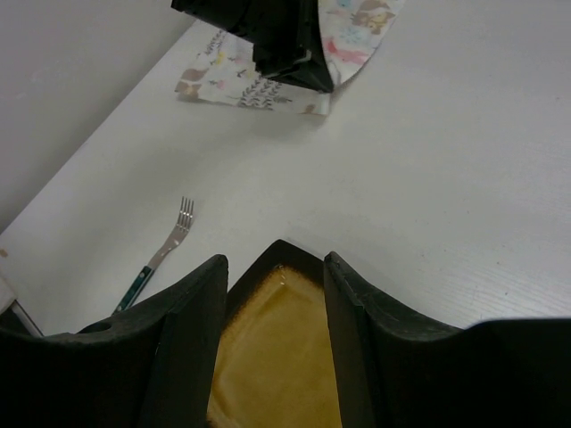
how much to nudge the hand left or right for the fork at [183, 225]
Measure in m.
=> 0.129 metres to the left
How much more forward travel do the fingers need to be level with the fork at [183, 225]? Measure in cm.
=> ~20.6 centimetres
